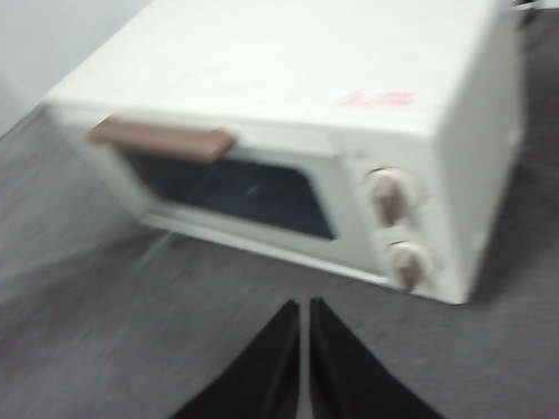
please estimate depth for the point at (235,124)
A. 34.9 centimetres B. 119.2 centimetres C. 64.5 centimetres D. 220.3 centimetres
A. 34.9 centimetres

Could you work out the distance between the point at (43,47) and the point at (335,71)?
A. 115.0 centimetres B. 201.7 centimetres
A. 115.0 centimetres

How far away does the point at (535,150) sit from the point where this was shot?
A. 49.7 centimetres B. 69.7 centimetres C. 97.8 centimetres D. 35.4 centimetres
A. 49.7 centimetres

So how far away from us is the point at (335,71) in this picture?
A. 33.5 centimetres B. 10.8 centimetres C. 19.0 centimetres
A. 33.5 centimetres

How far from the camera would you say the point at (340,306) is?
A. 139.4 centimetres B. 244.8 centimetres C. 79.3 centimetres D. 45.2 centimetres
D. 45.2 centimetres

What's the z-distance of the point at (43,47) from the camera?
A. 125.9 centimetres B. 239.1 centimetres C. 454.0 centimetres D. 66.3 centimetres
A. 125.9 centimetres

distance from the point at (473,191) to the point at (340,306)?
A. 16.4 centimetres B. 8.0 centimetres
A. 16.4 centimetres

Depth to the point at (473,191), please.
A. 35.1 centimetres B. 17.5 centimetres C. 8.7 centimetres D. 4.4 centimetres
A. 35.1 centimetres

